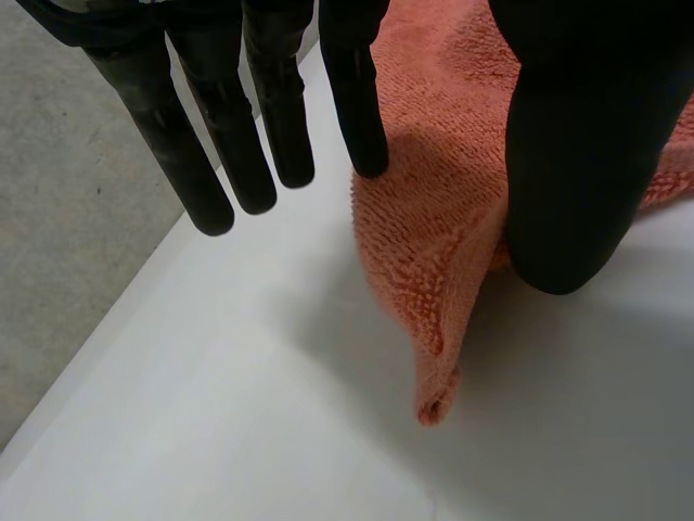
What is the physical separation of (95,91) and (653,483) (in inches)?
25.67

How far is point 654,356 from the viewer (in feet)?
0.727

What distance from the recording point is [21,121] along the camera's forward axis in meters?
0.496

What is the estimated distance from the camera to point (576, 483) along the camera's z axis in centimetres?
20.9

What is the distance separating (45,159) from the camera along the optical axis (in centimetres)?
51.3

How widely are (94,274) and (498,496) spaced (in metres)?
0.542

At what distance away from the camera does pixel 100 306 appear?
0.563m

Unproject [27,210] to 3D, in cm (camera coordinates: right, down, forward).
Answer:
(-38.7, -6.5, 51.0)

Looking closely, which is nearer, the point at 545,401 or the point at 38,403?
the point at 545,401

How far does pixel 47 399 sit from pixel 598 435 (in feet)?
1.958

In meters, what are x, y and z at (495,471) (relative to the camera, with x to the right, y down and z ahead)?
(0.079, 0.111, 0.227)

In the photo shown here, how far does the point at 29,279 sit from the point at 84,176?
0.143 metres

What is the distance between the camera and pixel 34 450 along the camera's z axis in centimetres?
47.3

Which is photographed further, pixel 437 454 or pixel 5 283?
pixel 5 283

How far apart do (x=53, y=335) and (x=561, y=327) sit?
1.910 ft

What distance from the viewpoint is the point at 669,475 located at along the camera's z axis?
0.193 meters

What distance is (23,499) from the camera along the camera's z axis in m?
0.436

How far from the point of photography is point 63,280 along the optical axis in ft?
1.765

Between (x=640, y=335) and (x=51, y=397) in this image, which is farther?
(x=51, y=397)

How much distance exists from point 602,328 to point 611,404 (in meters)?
0.043

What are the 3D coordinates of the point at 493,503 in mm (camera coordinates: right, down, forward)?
(76, 124, 220)
